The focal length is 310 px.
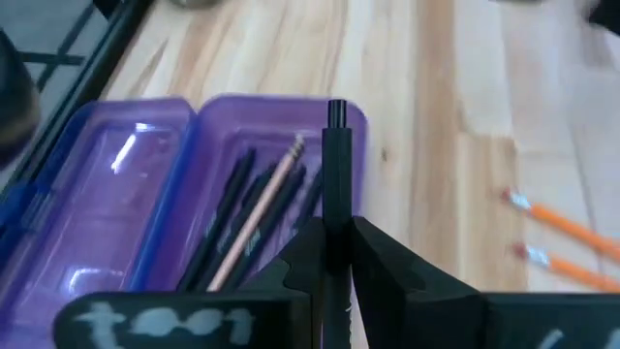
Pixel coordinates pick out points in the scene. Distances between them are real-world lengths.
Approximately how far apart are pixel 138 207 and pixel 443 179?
250 millimetres

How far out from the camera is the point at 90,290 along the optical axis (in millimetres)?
237

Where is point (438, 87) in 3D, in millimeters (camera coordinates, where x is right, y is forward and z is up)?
(112, 277, 80)

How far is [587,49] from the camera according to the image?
274mm

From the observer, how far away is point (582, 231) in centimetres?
21.0

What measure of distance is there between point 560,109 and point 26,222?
0.453 meters

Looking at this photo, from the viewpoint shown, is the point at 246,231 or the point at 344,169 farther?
the point at 246,231

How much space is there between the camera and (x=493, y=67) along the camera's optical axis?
0.914ft

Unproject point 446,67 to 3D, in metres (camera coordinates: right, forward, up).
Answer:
(0.122, 0.286, 0.101)

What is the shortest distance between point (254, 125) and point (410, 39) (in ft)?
0.575

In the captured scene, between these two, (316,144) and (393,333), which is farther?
(316,144)

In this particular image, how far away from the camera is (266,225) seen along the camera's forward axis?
23.2 centimetres

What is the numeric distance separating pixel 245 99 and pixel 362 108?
0.334 feet

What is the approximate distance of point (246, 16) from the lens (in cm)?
35.0

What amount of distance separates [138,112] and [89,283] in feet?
0.500

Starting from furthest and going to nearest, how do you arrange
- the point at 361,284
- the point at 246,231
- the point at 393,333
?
the point at 246,231 > the point at 361,284 > the point at 393,333

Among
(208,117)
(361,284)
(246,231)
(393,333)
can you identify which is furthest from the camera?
(208,117)

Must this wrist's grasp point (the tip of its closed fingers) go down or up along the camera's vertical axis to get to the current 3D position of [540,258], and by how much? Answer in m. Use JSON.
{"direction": "down", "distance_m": 0.035}

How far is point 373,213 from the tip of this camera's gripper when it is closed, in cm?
13.2

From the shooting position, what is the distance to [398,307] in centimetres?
6.7

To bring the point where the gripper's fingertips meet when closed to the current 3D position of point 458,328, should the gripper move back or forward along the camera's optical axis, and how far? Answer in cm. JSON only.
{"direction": "back", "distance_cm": 6.4}

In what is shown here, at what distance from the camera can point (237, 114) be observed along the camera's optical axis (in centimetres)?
26.3

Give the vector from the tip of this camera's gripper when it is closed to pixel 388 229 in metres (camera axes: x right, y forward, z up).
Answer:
(0.046, 0.120, -0.019)

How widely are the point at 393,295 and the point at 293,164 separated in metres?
0.192

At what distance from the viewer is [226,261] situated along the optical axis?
0.224 m

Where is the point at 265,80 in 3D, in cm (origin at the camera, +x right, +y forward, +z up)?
(-4.5, 30.6, 9.5)
